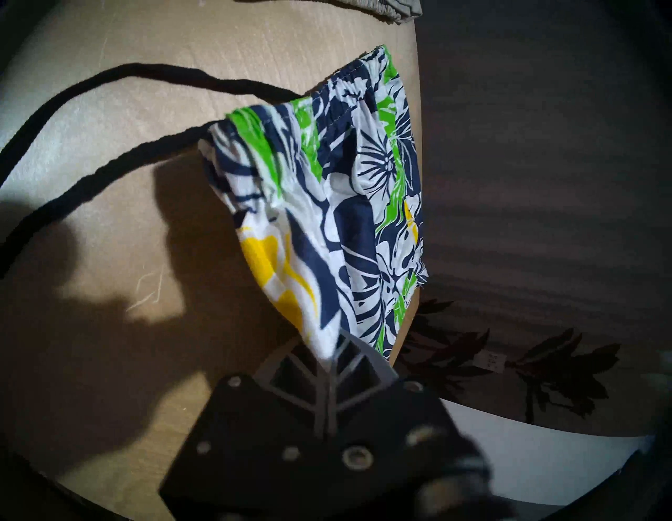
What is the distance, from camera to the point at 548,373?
0.87 metres

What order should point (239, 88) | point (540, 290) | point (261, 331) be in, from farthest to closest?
point (540, 290) → point (261, 331) → point (239, 88)

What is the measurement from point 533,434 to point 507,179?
78.5 cm

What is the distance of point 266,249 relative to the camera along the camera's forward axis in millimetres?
93

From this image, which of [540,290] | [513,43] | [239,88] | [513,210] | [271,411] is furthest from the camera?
[540,290]

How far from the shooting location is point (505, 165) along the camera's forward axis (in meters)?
0.79

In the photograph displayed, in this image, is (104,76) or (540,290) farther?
(540,290)

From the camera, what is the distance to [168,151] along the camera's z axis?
0.11 metres

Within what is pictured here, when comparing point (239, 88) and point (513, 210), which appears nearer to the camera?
point (239, 88)

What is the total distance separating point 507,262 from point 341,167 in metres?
1.07

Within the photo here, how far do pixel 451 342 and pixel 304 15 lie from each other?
1212mm

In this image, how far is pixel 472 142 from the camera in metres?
0.81

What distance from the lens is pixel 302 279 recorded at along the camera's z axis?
9.3cm

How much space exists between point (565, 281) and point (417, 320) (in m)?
0.65

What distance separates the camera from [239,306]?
0.529 ft

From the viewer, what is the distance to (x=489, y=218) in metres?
0.92

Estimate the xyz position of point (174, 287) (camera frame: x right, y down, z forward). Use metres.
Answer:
(-0.078, 0.015, 0.123)

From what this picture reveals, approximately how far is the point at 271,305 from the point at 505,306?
1258 mm

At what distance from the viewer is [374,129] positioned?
0.21 m

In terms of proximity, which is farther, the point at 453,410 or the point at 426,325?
the point at 426,325

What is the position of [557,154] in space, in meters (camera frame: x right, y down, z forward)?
(0.724, -0.333, 0.684)

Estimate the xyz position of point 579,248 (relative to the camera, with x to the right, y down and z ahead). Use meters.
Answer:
(0.921, -0.038, 0.792)

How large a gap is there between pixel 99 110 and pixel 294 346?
0.12 metres
